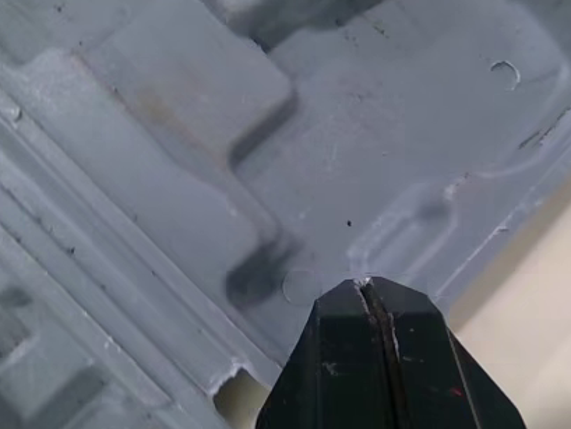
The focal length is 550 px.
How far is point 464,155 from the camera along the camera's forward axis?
0.12m

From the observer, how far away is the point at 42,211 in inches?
3.83

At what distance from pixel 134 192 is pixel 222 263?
0.02 m

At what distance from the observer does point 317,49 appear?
0.13 meters

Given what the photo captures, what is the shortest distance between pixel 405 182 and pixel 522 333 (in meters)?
0.04

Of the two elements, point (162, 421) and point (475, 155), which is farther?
point (475, 155)

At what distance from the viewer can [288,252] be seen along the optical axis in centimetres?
11.3

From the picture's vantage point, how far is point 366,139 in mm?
124

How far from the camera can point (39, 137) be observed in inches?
3.93

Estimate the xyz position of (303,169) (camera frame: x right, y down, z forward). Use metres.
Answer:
(0.004, -0.010, 0.121)

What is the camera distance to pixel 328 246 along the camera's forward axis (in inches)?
4.62

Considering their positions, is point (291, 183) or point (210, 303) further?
point (291, 183)

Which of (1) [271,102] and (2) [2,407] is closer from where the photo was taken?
(2) [2,407]

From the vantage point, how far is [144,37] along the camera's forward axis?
0.375 feet

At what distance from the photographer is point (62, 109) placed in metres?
0.10

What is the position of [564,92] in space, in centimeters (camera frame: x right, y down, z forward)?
(6.5, -2.8, 12.5)

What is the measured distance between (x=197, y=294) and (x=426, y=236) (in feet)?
0.15

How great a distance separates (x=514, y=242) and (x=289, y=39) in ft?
0.23

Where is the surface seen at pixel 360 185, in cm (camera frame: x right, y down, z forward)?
(1.7, -0.6, 12.2)

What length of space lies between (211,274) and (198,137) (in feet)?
0.10
